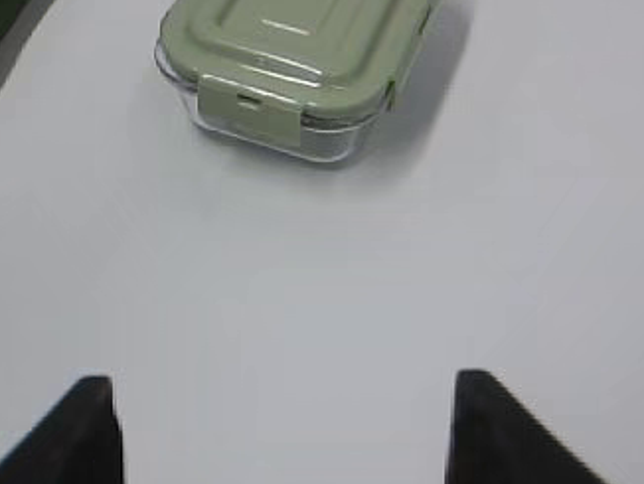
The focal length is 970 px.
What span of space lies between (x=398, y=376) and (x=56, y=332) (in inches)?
5.32

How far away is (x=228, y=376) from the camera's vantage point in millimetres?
371

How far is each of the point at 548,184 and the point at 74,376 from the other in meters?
0.22

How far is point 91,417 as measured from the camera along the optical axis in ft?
0.35

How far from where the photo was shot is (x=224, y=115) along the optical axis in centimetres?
39.9

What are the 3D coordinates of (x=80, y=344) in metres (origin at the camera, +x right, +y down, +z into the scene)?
(-0.095, 0.040, 0.377)

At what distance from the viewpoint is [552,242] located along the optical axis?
16.19 inches

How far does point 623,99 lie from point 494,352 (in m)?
0.15

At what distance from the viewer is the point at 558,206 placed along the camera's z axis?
42.2 centimetres

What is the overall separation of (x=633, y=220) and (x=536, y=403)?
0.10 meters

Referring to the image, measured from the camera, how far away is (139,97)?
452 mm

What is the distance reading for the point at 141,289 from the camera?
1.288 feet

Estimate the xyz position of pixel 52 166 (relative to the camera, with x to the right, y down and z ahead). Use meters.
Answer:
(-0.120, -0.033, 0.427)

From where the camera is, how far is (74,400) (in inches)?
4.39

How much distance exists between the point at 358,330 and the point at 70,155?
155 mm

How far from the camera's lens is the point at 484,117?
45.1 cm

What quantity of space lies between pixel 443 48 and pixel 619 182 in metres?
0.11

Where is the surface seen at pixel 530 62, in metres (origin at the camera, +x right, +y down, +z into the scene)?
(0.100, -0.087, 0.472)
